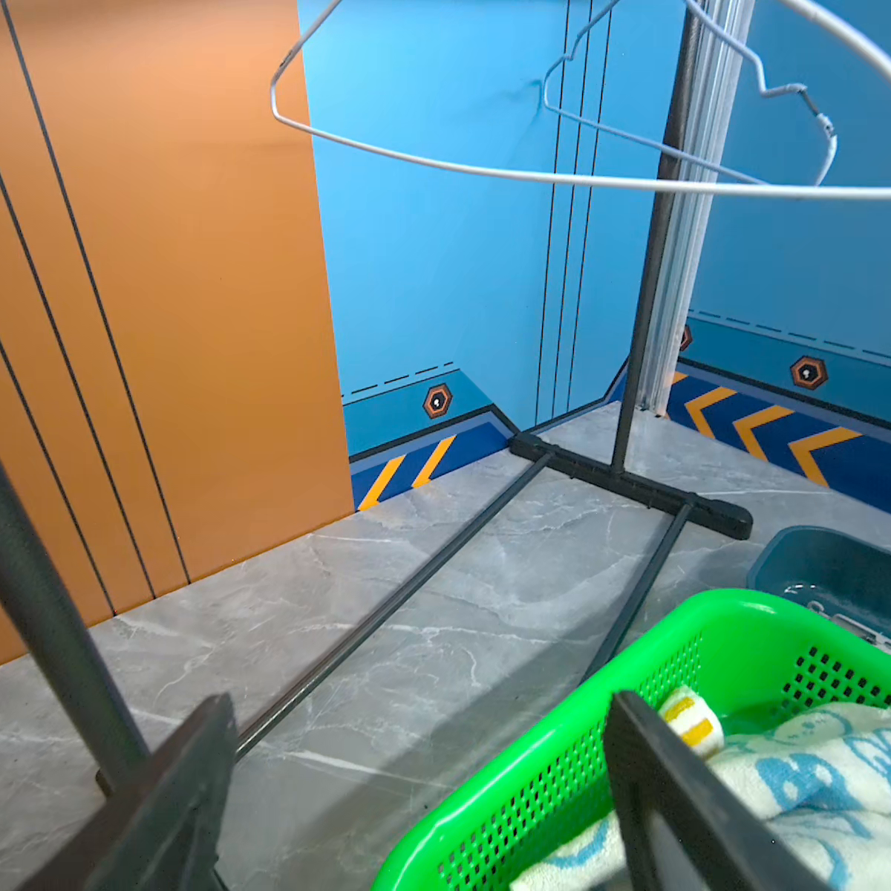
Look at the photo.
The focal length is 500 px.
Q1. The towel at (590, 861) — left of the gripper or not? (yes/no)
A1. no

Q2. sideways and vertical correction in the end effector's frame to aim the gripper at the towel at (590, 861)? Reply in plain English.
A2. To center the towel at (590, 861) on the tool axis, the gripper moves 3.3 inches right and 8.2 inches down.

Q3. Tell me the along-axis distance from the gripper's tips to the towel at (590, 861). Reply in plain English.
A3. For the fingertips to be even with the towel at (590, 861), the arm must advance 2.9 inches.

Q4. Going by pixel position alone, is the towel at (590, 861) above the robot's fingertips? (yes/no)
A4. No.

